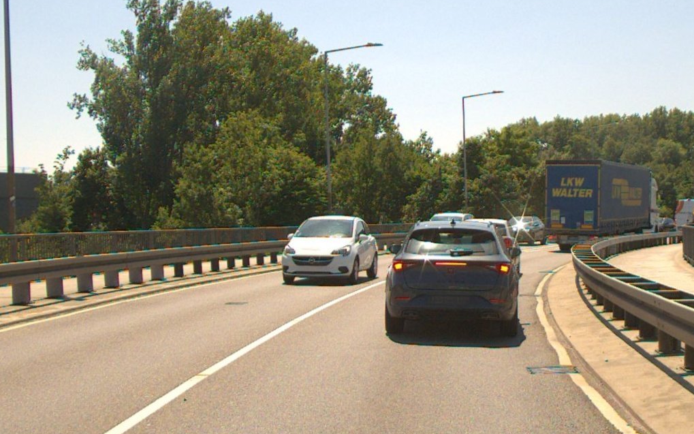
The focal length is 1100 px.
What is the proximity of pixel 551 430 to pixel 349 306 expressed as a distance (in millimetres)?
10767

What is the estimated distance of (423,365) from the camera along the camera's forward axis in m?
11.2

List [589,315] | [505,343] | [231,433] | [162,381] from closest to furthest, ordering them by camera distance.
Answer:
[231,433] < [162,381] < [505,343] < [589,315]

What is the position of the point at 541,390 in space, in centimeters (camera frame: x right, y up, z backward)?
(173, -147, -974)

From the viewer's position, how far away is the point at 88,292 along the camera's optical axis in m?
20.3

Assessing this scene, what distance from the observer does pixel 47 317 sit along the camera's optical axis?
1644 centimetres

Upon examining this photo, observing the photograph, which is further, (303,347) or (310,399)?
(303,347)

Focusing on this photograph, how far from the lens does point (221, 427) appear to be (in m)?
7.97

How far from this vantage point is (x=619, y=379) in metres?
9.77

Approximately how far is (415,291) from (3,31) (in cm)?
1429

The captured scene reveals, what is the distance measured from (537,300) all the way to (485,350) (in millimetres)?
7595

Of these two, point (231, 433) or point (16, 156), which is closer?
point (231, 433)

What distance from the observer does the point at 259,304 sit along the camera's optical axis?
63.2ft

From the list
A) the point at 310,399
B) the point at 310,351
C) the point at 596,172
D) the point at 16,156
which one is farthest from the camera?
the point at 596,172

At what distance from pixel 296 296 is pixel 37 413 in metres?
12.3

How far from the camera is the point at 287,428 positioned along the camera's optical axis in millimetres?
7913

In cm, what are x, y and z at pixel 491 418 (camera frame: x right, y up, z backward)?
(110, -146, -835)

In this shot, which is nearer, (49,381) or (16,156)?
(49,381)

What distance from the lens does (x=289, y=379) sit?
34.0 feet

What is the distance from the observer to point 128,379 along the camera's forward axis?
10304 mm

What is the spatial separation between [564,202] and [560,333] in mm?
35981

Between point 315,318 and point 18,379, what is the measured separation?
6.65 m

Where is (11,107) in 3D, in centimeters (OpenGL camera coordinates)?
(-727, 227, -2416)
